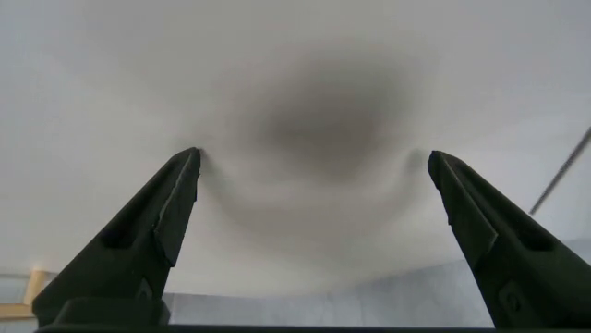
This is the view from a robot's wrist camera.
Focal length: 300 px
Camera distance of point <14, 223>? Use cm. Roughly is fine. 28 centimetres
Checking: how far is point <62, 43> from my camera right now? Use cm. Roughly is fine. 12 centimetres
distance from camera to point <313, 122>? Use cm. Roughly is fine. 17 centimetres
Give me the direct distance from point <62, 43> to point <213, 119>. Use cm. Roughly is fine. 7 centimetres
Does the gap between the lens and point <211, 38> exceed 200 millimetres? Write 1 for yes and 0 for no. 0
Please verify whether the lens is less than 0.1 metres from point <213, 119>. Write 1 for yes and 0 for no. 0
